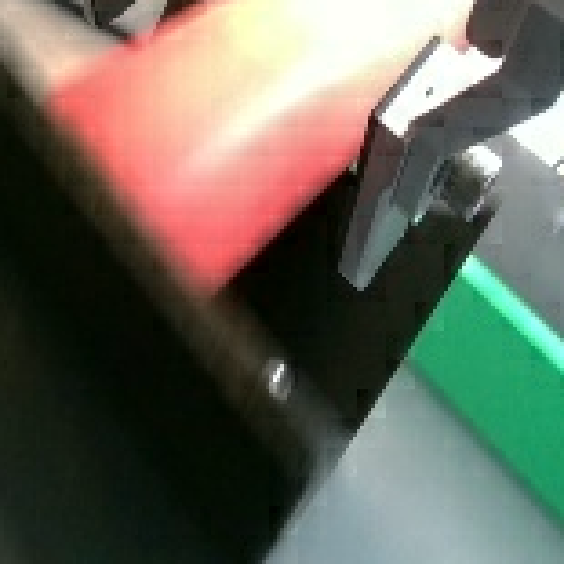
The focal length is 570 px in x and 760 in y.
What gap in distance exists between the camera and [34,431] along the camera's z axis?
0.335 ft

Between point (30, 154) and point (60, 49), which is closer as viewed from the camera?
point (30, 154)

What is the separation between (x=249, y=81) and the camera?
0.414 feet

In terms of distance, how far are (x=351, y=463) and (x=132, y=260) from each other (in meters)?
0.12

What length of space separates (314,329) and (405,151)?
0.08 m

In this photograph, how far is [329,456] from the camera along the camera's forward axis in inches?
6.82

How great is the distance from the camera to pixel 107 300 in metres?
0.11

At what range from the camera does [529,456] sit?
323 mm

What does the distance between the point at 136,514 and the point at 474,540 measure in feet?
0.50

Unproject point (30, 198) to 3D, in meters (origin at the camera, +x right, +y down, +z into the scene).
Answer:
(-0.052, -0.013, 0.110)

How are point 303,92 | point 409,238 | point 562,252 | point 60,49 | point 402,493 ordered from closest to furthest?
point 303,92
point 409,238
point 402,493
point 60,49
point 562,252

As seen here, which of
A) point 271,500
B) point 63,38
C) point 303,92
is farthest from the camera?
point 63,38

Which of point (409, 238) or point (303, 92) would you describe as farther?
point (409, 238)

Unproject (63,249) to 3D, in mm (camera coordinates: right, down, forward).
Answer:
(-44, -5, 110)

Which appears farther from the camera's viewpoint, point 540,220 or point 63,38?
point 540,220

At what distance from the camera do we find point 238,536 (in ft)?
0.37

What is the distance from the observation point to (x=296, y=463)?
84 mm

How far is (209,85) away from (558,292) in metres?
0.52

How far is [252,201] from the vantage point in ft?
0.40

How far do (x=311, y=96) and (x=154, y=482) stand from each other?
0.244ft

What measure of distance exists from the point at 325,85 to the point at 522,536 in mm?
191

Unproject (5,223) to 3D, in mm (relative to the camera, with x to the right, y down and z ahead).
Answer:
(-65, -10, 126)

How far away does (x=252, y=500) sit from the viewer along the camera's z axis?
102 millimetres
